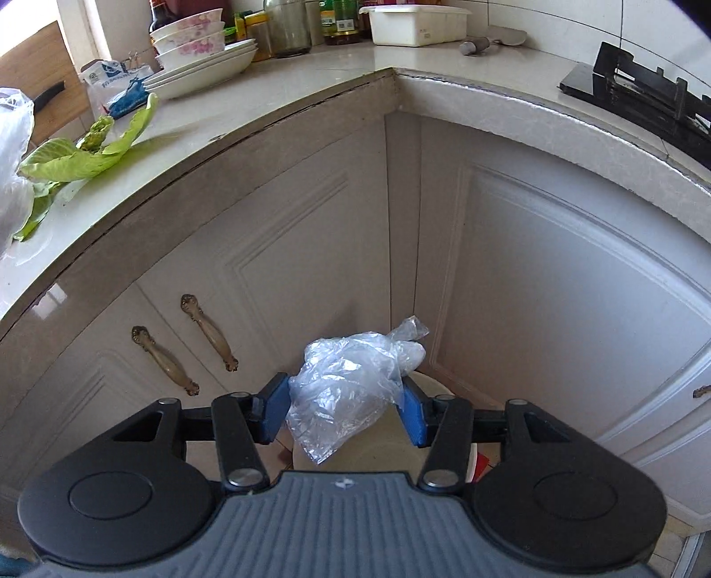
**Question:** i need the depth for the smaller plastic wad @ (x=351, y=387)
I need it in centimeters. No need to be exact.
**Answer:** 13 centimeters

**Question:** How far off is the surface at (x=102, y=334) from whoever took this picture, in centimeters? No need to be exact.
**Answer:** 24 centimeters

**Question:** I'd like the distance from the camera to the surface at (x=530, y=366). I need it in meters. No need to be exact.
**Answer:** 0.54 meters

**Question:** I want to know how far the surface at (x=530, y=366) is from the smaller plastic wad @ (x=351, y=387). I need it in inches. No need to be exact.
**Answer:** 21 inches

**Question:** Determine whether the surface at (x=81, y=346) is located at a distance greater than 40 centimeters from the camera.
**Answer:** no

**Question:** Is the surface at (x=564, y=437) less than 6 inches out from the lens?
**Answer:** yes

